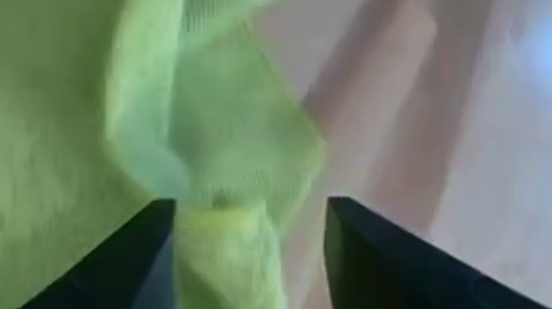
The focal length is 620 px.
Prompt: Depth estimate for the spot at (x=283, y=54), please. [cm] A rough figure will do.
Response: 24 cm

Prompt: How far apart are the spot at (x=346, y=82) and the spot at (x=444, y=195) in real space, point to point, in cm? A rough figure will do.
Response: 7 cm

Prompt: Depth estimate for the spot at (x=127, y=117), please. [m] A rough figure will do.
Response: 0.18 m

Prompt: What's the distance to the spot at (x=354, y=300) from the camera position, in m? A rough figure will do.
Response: 0.09 m

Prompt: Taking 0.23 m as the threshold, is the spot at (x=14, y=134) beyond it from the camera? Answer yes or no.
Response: No

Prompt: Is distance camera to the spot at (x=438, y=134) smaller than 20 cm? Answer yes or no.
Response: No

